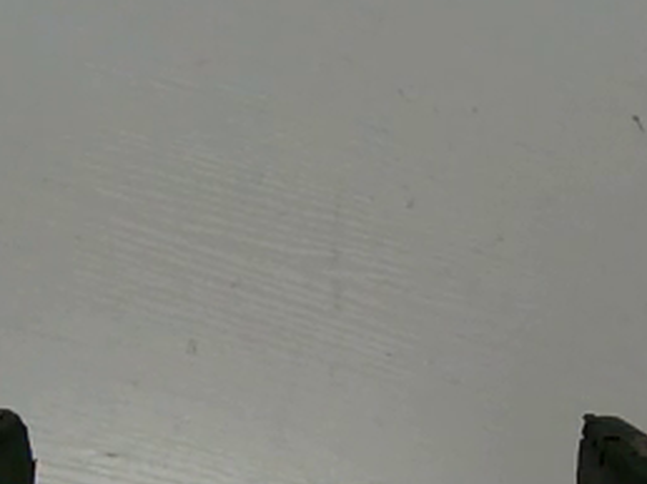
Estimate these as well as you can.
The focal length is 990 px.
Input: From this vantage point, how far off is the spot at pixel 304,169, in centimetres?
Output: roughly 42.7 centimetres
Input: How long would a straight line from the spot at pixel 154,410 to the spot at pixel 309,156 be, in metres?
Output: roughly 0.134 metres
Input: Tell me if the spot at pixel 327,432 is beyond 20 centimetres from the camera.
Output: yes
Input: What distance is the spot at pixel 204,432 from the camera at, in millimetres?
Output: roughly 360 millimetres
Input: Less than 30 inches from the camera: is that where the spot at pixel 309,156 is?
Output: yes
